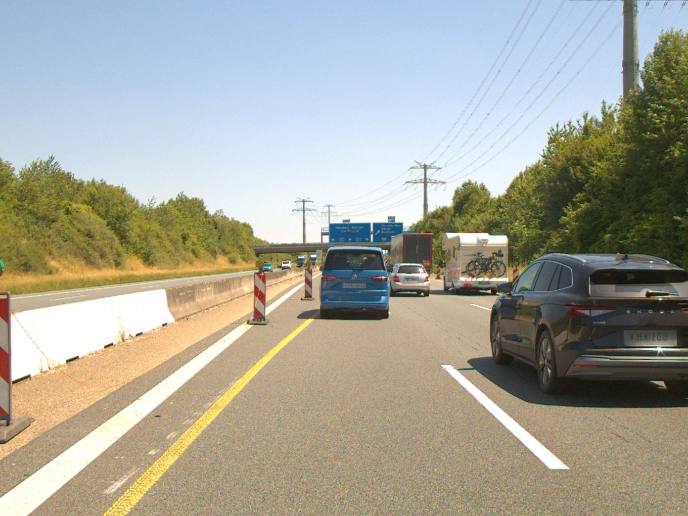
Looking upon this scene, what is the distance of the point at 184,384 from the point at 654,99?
45970 mm

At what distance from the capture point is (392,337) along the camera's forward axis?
52.8 feet

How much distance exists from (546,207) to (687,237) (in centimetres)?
3109

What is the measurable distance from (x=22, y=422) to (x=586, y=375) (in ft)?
18.3

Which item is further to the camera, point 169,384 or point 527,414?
point 169,384

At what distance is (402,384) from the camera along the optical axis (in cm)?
987

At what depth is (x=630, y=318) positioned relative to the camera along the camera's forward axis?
8307 mm

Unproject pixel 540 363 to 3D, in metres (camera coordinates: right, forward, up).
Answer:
(2.45, 9.94, -1.26)

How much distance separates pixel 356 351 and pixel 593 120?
64263 mm

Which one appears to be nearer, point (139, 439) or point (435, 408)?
point (139, 439)

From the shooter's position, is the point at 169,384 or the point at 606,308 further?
the point at 169,384

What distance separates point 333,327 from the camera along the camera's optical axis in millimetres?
18168

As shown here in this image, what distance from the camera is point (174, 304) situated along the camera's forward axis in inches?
810

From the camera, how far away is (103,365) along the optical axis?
1153cm

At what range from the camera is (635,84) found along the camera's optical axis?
55403 mm

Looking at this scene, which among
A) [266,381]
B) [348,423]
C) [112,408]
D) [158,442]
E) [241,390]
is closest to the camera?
[158,442]

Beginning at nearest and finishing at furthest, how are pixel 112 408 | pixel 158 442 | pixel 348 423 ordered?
1. pixel 158 442
2. pixel 348 423
3. pixel 112 408

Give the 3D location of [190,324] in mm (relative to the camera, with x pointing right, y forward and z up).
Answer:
(-3630, 18934, -1509)

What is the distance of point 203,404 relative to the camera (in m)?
8.40

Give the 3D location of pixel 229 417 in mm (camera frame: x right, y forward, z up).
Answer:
(-1101, 7737, -1467)

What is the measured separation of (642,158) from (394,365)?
135 feet

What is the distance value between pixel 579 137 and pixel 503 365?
66065 millimetres

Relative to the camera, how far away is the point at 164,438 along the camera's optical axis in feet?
22.6
